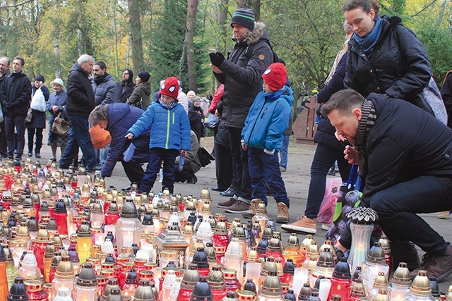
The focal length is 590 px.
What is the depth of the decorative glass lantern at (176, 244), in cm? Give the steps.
Edge pixels: (178, 224), (178, 266)
True span: about 28.1 cm
Span in pixels = 266 - 224 = 42 px
Distance from the camera = focal length * true span / span in pixels = 590 * 28.1 / 42 = 394.7 cm
